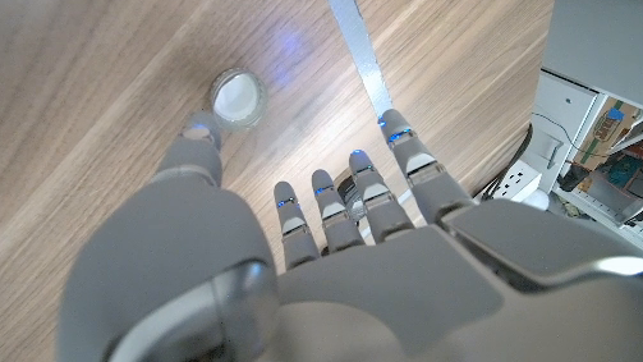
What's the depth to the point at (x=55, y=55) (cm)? 12.9 cm
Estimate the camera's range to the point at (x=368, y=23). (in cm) 22.0 cm
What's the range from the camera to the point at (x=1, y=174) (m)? 0.144 m
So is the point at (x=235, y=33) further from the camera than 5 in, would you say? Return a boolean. True
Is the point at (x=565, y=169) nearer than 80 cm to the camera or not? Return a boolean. False
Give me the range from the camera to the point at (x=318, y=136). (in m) 0.263 m
